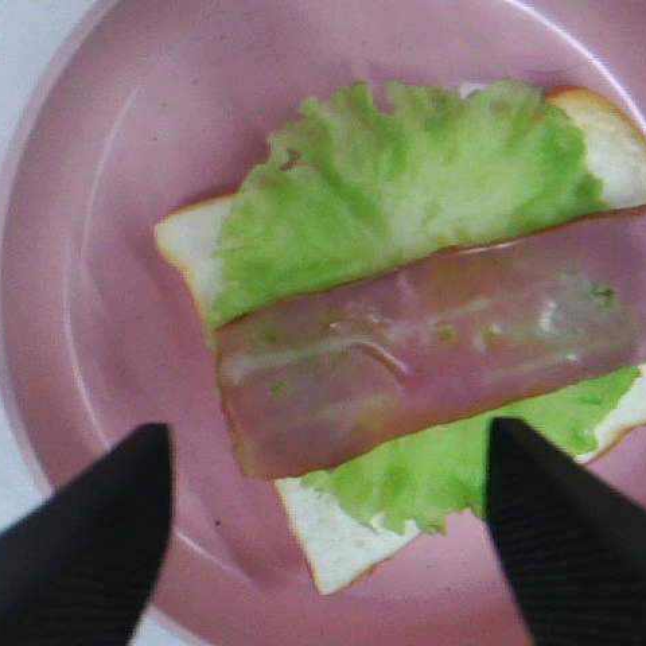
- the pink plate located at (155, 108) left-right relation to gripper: left
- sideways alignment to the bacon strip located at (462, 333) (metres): right 0.034
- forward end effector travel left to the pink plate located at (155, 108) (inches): 3.1
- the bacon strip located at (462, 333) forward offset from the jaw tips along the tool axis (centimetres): 4.8
